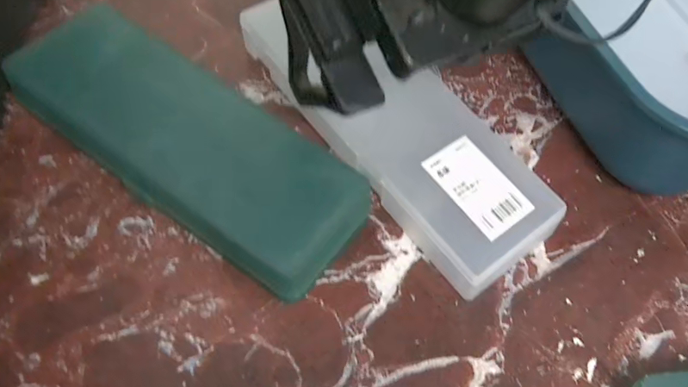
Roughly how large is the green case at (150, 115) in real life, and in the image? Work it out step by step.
True span ≈ 19.7 cm
Edges: (41, 39), (342, 251)
Span in the image = √((342 - 41)² + (251 - 39)²) = 368 px
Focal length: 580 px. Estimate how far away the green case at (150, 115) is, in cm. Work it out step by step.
Distance = focal length · true span / span in the image = 580 · 19.7 / 368 = 31.0 cm
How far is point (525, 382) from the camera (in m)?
0.29
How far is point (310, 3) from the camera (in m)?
0.23
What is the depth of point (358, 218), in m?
0.30
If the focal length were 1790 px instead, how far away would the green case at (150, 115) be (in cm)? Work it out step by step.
Distance = focal length · true span / span in the image = 1790 · 19.7 / 368 = 95.8 cm
